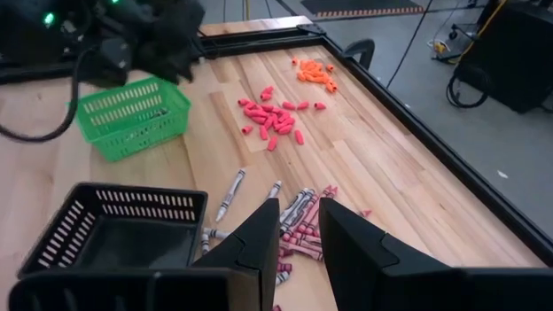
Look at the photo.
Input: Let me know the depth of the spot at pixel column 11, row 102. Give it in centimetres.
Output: 49.8
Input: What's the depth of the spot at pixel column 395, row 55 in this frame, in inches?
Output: 97.4
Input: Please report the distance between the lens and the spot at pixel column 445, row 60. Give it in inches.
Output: 98.8
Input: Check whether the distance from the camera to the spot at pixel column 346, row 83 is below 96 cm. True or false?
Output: True
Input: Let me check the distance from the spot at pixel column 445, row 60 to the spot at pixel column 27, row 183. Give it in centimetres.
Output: 292.9
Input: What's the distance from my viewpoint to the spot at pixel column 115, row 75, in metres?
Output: 0.299
